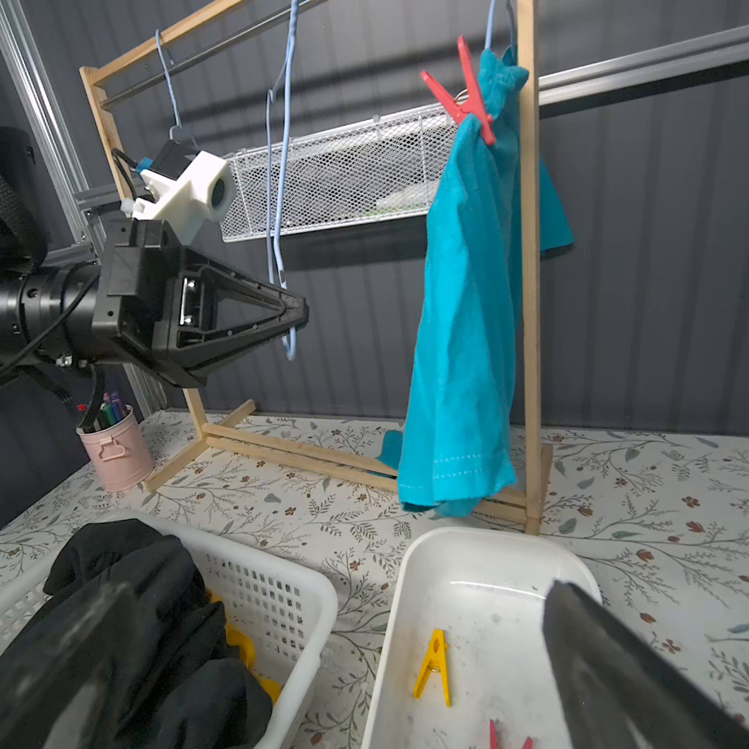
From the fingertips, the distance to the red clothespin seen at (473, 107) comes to 0.252 m.
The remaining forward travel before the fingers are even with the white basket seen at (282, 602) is 0.204 m.
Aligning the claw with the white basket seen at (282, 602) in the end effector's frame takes 0.063 m to the left and 0.280 m down.
